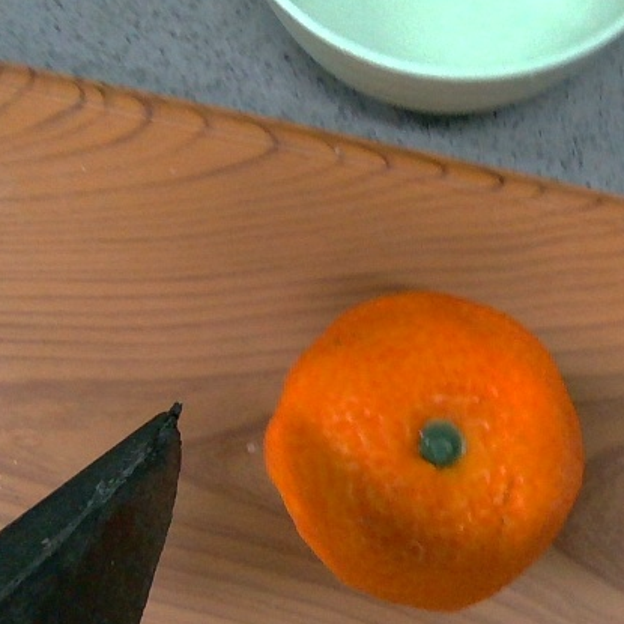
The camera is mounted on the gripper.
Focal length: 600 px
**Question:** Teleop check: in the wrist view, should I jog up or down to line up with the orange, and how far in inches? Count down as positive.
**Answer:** 0.4

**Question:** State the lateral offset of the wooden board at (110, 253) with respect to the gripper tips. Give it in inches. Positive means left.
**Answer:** 3.7

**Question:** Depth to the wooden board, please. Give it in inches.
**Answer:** 7.6

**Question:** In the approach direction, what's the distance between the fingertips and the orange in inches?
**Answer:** 0.3

